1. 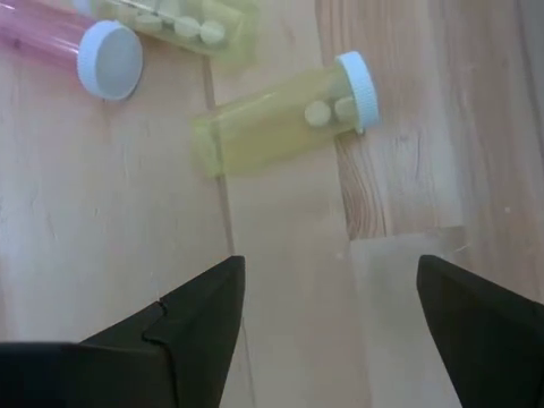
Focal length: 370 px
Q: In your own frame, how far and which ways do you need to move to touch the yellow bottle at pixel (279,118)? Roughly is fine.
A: Left 2 cm; up 4 cm; forward 5 cm.
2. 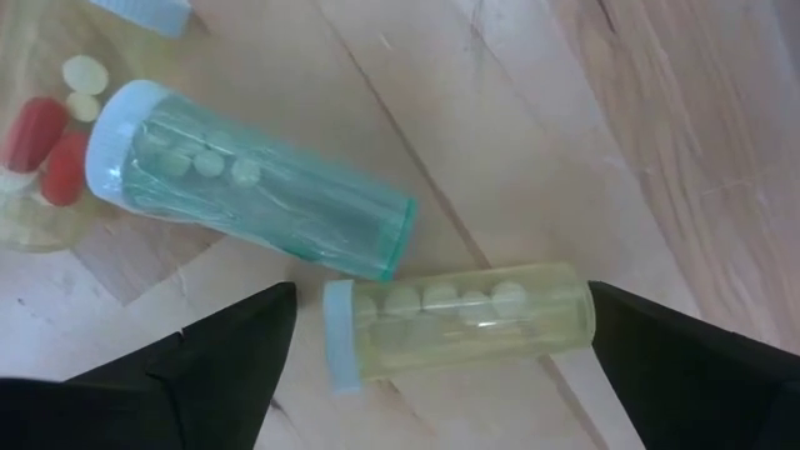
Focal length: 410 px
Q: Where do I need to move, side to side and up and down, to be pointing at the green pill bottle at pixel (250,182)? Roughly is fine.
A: Left 4 cm; up 3 cm.
